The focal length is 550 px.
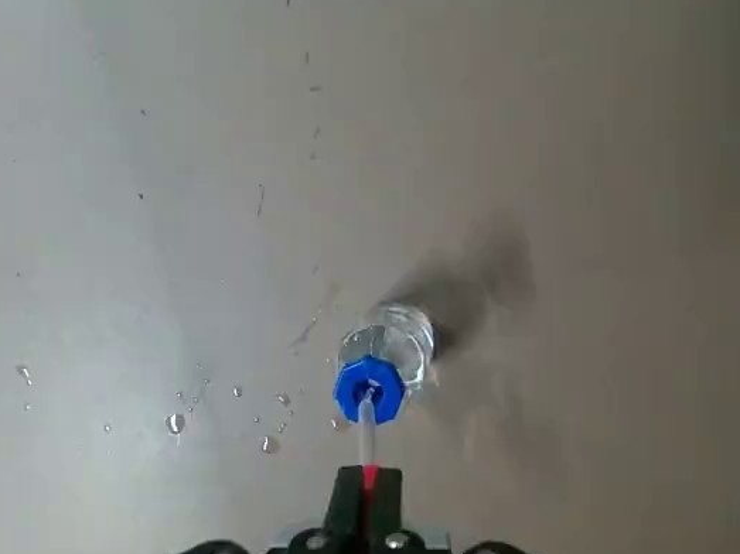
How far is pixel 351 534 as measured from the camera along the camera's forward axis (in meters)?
0.115

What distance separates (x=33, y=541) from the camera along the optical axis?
45.3 centimetres

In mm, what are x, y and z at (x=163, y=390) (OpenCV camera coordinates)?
(-154, 85, 414)

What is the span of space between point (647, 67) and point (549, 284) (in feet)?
0.478

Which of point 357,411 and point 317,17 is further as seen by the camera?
point 317,17

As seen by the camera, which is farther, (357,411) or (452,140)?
(452,140)

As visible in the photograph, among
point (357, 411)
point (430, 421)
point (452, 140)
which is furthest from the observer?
point (430, 421)

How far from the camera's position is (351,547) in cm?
11.5

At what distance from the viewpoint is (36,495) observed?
1.461 ft

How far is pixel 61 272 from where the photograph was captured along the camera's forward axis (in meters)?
0.410

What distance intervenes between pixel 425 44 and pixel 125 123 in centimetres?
20.8

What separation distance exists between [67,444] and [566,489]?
38.2 cm

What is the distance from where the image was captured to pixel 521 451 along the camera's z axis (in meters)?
0.380

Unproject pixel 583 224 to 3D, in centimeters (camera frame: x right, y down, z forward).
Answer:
(13.9, -3.4, 35.0)

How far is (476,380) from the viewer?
376 mm

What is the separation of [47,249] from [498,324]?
32.7 centimetres

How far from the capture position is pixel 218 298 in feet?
1.298

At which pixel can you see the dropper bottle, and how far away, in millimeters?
(385, 354), 293 millimeters
